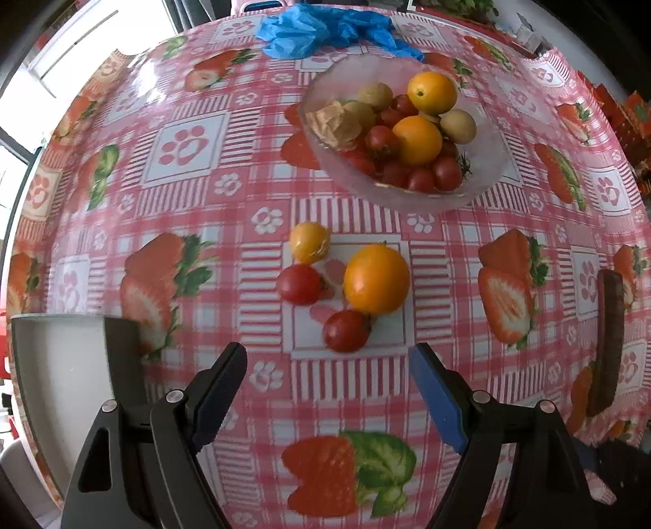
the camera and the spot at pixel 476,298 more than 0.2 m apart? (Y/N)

N

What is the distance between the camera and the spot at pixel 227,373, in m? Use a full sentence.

In this image, the depth of the spot at pixel 227,373 is roughly 0.086 m.

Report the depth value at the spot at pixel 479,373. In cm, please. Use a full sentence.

The camera sees the spot at pixel 479,373 at a depth of 14.2 cm.

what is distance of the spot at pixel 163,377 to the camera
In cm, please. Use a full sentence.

The depth of the spot at pixel 163,377 is 13.7 cm.

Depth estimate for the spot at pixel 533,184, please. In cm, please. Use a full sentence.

The depth of the spot at pixel 533,184 is 17.1 cm.

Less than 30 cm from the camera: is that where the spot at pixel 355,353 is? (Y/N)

Y

